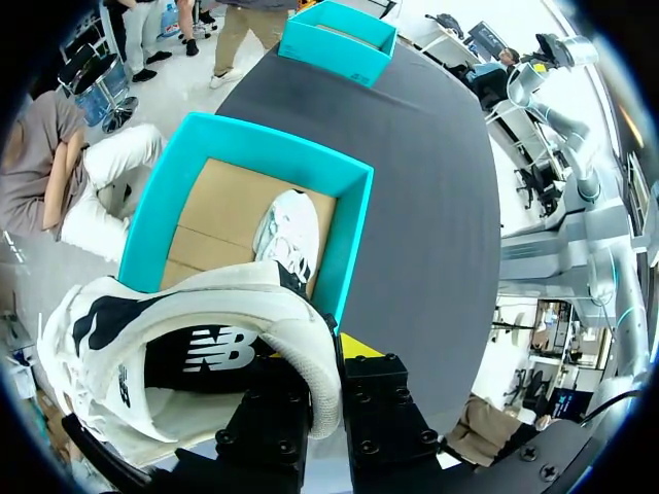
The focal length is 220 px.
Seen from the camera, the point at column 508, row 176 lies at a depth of 218.2 cm.
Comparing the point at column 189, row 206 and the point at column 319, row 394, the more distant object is the point at column 189, row 206.
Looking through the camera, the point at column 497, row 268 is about 61.6 cm away.
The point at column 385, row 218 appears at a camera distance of 46.7 cm.
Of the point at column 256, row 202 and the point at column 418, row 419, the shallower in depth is the point at column 418, row 419.
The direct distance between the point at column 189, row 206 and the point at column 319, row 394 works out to 39.0 cm.
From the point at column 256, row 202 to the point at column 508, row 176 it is 341.5 cm.
